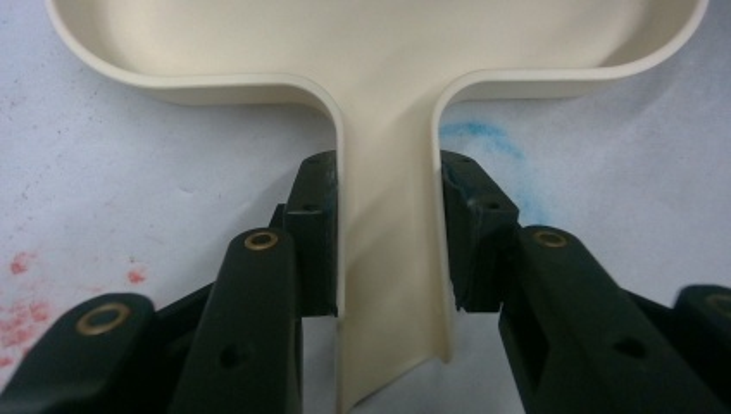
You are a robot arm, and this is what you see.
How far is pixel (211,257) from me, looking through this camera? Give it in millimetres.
Roughly 106 mm from the viewpoint.
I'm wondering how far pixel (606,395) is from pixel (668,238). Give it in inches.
That's roughly 3.7 in.
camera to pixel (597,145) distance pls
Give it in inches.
Close to 4.4 in.
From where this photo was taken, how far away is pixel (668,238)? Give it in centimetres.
Somewhere near 11.0 cm.
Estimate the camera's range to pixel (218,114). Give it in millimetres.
Looks like 111 mm.
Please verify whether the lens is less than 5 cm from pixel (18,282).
No
